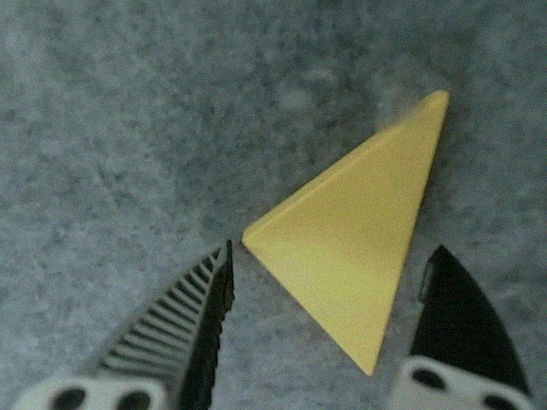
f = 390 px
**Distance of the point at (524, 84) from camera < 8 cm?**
no

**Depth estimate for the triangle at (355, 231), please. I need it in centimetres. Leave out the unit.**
10

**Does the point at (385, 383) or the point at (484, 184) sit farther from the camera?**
point at (385, 383)

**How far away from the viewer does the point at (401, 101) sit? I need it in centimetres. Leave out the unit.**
11

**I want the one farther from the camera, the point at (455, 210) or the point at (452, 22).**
point at (455, 210)

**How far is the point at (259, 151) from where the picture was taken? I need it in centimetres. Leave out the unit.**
11

